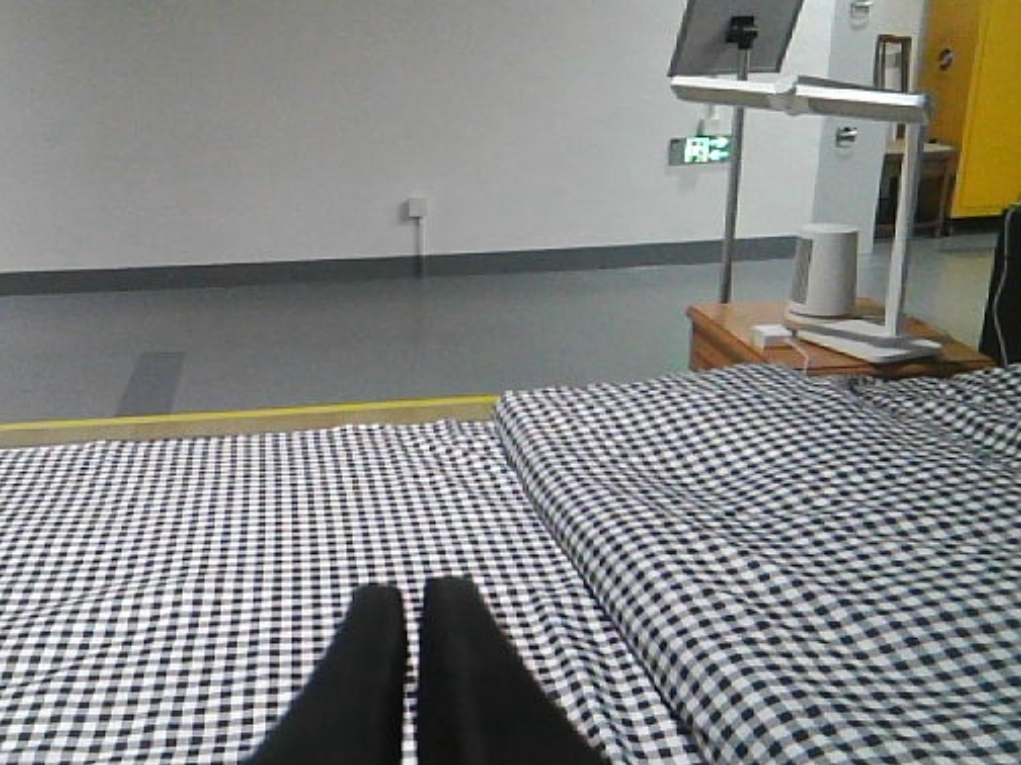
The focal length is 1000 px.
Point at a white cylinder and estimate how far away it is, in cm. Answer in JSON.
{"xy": [825, 282], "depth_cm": 196.9}
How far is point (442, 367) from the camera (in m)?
3.448
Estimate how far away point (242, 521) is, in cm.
123.8
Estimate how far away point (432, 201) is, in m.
4.665
